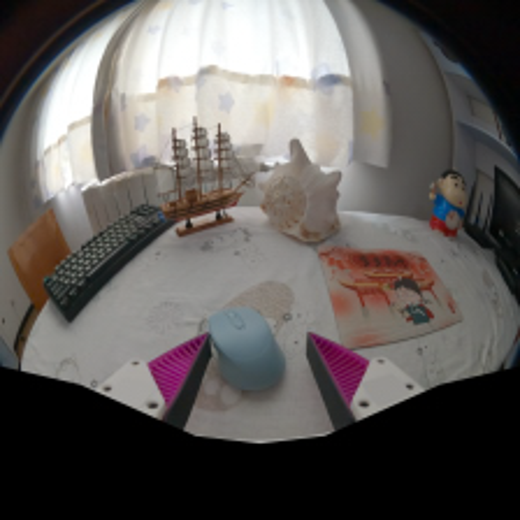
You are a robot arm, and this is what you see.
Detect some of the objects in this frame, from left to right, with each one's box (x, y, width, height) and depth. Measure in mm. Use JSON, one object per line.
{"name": "wooden model sailing ship", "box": [158, 118, 97, 119], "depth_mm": 377}
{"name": "white conch shell", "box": [255, 139, 86, 102], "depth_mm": 362}
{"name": "red illustrated mouse pad", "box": [318, 246, 144, 102], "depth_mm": 254}
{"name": "cartoon boy figurine", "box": [395, 279, 39, 46], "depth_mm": 249}

